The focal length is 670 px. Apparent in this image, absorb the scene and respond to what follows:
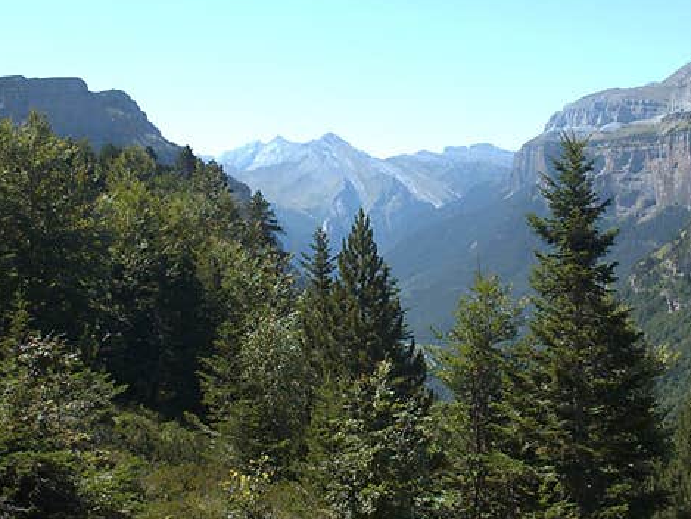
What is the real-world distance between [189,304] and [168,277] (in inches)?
84.3

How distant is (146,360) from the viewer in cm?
4359

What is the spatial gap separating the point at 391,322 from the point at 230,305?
1319cm

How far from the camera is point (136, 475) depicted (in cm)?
2073

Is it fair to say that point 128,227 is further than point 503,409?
Yes

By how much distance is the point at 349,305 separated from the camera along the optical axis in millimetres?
39190

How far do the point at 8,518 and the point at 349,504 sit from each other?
864 cm

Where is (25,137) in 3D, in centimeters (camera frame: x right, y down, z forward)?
(-1746, -672, 4116)

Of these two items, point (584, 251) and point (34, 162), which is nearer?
point (584, 251)

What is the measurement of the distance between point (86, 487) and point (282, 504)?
38.8 feet

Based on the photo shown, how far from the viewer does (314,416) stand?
939 inches

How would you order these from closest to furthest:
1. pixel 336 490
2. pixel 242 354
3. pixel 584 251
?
pixel 336 490, pixel 584 251, pixel 242 354

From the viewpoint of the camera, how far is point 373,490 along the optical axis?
17823mm

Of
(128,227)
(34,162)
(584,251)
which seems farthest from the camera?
(128,227)

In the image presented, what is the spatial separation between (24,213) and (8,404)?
25618 millimetres

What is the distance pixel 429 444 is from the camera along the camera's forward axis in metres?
27.3

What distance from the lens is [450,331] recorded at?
97.8 feet

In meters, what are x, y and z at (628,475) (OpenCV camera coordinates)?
(9.48, 7.27, 21.19)

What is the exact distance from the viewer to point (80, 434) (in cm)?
1408

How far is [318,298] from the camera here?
152 feet

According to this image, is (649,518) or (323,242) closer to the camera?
(649,518)

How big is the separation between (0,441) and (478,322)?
61.8 feet

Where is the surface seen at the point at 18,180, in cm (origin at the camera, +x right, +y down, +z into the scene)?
(-1661, -403, 3827)
